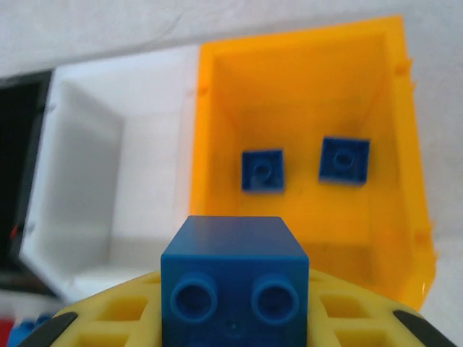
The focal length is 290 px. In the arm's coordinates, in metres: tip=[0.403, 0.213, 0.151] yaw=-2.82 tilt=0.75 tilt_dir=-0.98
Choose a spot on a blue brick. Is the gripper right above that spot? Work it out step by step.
Blue brick: at (234, 271)
Going straight down, the gripper lands at: (274, 263)
Offset right in the image: about 0.009 m, ignoring height (the point only appears left of the landing spot because of the viewpoint)
Offset up in the image: about 0.005 m, ignoring height (the point only appears below the landing spot because of the viewpoint)
Image right, in the arm's axes = (cos(yaw), sin(yaw)) = (cos(-2.82), sin(-2.82)) = (-0.949, -0.316)
Image up, in the arm's axes = (-sin(yaw), cos(yaw)) = (0.316, -0.949)
Move = offset right * image right + offset up * image up = 0.009 * (-0.949, -0.316) + 0.005 * (0.316, -0.949) = (-0.007, -0.008) m
New position = tip + move = (0.403, 0.213) + (-0.007, -0.008) = (0.396, 0.205) m
Distance to move = sqrt((-0.007)^2 + (-0.008)^2) = 0.011 m
Lined up (within 0.02 m)? 0.011 < 0.02, so yes
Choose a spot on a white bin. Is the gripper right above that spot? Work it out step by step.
White bin: at (79, 181)
Going straight down, the gripper lands at: (274, 263)
Offset right in the image: about -0.145 m
Offset up in the image: about 0.064 m
Image right, in the arm's axes = (cos(yaw), sin(yaw)) = (cos(-2.82), sin(-2.82)) = (-0.949, -0.316)
Image up, in the arm's axes = (-sin(yaw), cos(yaw)) = (0.316, -0.949)
Move = offset right * image right + offset up * image up = -0.145 * (-0.949, -0.316) + 0.064 * (0.316, -0.949) = (0.158, -0.015) m
New position = tip + move = (0.403, 0.213) + (0.158, -0.015) = (0.561, 0.198) m
Distance to move = sqrt(0.158^2 + (-0.015)^2) = 0.159 m
Lined up (within 0.02 m)? 0.159 >= 0.02, so no
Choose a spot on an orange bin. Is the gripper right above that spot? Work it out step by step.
Orange bin: at (304, 79)
Going straight down, the gripper lands at: (274, 263)
Offset right in the image: about 0.032 m
Offset up in the image: about 0.126 m
Image right, in the arm's axes = (cos(yaw), sin(yaw)) = (cos(-2.82), sin(-2.82)) = (-0.949, -0.316)
Image up, in the arm's axes = (-sin(yaw), cos(yaw)) = (0.316, -0.949)
Move = offset right * image right + offset up * image up = 0.032 * (-0.949, -0.316) + 0.126 * (0.316, -0.949) = (0.009, -0.130) m
New position = tip + move = (0.403, 0.213) + (0.009, -0.130) = (0.412, 0.083) m
Distance to move = sqrt(0.009^2 + (-0.130)^2) = 0.130 m
Lined up (within 0.02 m)? 0.130 >= 0.02, so no
